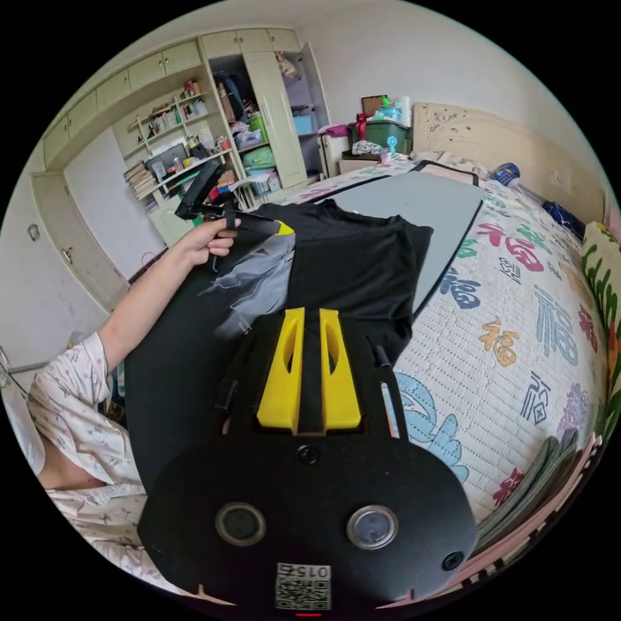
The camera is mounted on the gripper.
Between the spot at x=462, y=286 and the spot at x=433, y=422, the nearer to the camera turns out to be the spot at x=433, y=422.
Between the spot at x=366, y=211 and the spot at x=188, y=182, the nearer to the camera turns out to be the spot at x=366, y=211.
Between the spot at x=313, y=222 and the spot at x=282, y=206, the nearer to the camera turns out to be the spot at x=313, y=222.
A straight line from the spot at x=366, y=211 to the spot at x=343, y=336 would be 0.550 metres long.
